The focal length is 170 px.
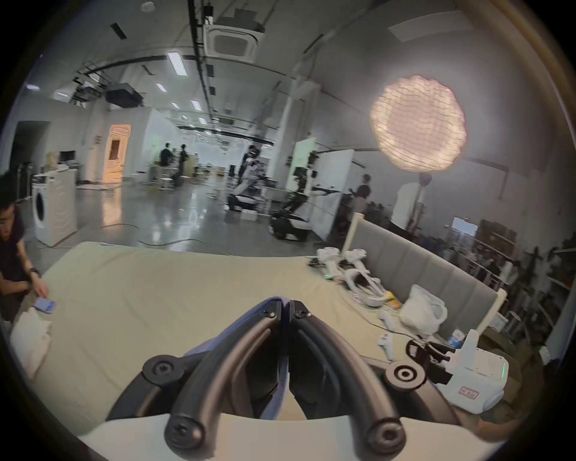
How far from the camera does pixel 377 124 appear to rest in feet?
3.759

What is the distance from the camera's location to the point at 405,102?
851 mm

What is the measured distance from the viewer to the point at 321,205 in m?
3.420

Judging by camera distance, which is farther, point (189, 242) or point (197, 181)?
point (197, 181)

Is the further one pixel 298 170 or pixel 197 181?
pixel 197 181

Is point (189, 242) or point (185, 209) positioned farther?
point (185, 209)

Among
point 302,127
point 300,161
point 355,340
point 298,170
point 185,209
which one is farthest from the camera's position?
point 302,127

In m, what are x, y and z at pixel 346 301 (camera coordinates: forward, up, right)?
(0.803, -0.366, 0.303)

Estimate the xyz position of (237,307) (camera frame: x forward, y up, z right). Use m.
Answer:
(0.608, -0.301, -0.199)

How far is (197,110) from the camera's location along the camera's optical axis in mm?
5195

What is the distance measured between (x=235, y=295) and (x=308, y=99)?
683.3 centimetres

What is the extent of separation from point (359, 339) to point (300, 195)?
97.26 inches

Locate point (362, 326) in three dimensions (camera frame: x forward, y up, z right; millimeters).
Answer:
(638, -428, 333)

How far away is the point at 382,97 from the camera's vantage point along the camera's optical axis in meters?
0.974

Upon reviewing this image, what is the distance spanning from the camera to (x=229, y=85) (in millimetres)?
4808

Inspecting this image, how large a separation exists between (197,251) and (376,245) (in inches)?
72.84

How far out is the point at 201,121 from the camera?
5.523 metres

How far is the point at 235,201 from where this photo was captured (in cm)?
381.0

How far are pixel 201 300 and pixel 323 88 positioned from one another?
7.392 metres

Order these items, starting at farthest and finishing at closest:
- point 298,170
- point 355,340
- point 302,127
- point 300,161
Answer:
point 302,127, point 300,161, point 298,170, point 355,340

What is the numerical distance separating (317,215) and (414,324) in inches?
118.86

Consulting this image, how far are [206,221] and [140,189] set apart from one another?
3.272 metres

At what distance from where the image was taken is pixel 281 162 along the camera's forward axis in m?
5.599
